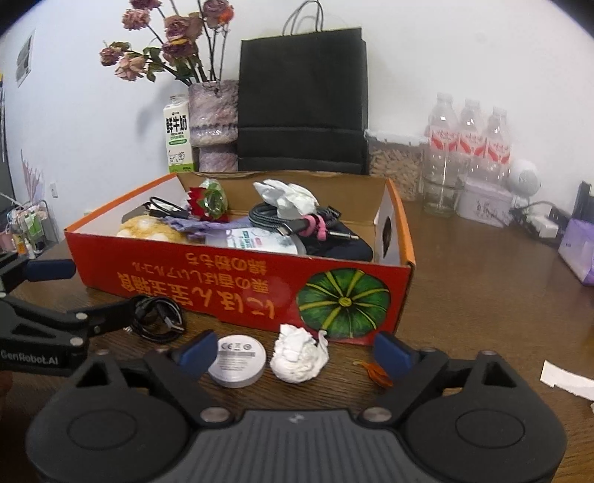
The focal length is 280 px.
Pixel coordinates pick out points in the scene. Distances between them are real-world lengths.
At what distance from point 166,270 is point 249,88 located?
453 mm

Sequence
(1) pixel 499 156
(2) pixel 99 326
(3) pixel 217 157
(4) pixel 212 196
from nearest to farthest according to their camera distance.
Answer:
(2) pixel 99 326 → (4) pixel 212 196 → (1) pixel 499 156 → (3) pixel 217 157

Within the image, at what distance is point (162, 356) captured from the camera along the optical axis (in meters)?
0.081

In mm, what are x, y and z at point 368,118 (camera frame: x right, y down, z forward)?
(153, -324, 521)

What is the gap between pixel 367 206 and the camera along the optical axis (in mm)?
364

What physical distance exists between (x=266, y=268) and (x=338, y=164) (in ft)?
1.245

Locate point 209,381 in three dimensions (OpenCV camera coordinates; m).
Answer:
(-0.058, 0.075, 0.165)

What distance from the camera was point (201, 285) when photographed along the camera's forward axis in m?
0.195

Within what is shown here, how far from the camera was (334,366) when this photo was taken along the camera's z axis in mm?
177

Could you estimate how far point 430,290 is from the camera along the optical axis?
0.821ft

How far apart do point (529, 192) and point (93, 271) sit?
73.6cm

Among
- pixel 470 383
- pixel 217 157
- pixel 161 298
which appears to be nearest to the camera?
pixel 470 383

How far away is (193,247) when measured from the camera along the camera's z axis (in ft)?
0.577

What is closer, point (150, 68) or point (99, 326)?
point (99, 326)

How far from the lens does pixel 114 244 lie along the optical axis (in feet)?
0.647

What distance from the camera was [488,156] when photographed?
0.422 meters

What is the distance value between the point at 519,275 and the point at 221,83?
631 millimetres

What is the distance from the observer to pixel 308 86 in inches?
16.98

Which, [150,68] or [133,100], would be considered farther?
[133,100]

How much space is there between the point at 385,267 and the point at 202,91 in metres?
0.556

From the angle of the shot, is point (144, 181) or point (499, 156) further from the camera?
point (144, 181)

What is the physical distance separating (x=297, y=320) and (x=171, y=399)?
0.434ft

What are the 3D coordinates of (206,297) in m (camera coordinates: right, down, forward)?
(-0.069, 0.022, 0.201)
